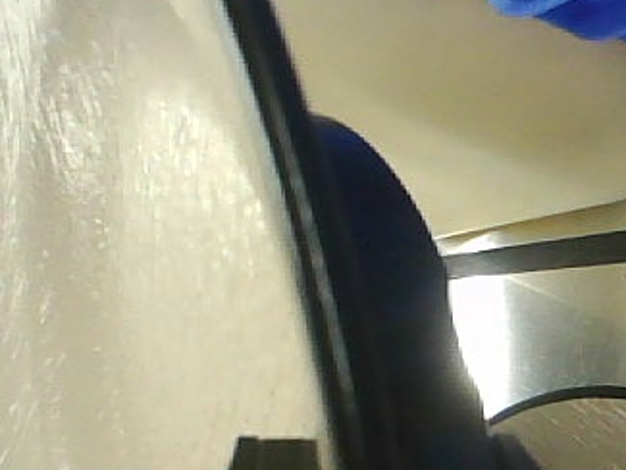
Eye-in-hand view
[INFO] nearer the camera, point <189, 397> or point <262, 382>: point <262, 382>
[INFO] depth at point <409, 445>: 8.6 cm
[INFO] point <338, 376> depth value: 8.2 cm
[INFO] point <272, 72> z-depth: 9.1 cm
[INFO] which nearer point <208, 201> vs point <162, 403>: point <208, 201>
